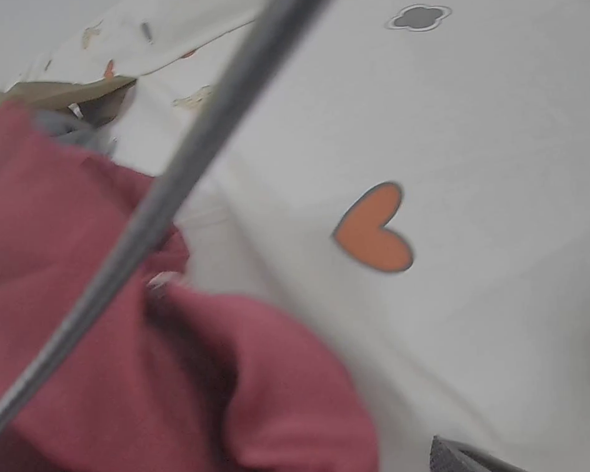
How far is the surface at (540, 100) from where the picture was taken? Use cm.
roughly 13.2 centimetres

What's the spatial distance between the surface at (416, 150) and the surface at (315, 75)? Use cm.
roughly 11.3 centimetres

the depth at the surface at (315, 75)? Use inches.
roughly 8.8 inches

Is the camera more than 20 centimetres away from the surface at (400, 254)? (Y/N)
N

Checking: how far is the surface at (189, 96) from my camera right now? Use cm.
roughly 30.6 centimetres

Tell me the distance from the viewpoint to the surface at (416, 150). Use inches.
roughly 5.8 inches

